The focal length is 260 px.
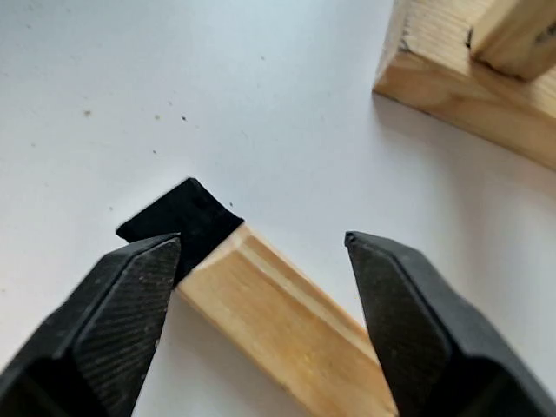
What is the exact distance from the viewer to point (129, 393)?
2.61 inches

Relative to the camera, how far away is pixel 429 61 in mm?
123

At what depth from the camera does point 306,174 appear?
0.127 m

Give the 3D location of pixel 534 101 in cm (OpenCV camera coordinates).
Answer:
(12.9, -6.0, 12.6)

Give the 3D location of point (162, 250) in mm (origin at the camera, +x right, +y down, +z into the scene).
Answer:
(-35, 9, 86)

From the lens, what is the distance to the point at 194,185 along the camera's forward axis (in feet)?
0.382

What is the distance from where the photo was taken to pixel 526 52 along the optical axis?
0.372 ft

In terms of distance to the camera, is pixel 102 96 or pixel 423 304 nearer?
pixel 423 304

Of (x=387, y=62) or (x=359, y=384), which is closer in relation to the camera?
(x=359, y=384)

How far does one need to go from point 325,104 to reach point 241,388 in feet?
0.448

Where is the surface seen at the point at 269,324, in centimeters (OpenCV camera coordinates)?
(0.0, 3.9, 10.1)

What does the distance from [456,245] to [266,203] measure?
97 millimetres

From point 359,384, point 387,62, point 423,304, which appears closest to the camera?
point 423,304

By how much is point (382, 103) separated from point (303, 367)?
0.136 metres

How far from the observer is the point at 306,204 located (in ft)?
0.403

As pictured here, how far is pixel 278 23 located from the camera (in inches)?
5.59

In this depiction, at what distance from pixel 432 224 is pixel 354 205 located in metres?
0.040

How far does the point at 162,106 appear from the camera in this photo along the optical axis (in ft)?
0.405

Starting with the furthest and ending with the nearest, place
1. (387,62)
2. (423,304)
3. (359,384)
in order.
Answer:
1. (387,62)
2. (359,384)
3. (423,304)

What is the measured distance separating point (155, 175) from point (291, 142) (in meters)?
0.065

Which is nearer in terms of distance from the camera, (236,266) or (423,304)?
(423,304)

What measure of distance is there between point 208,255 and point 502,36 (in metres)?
0.157

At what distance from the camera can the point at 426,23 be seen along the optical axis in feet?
0.412
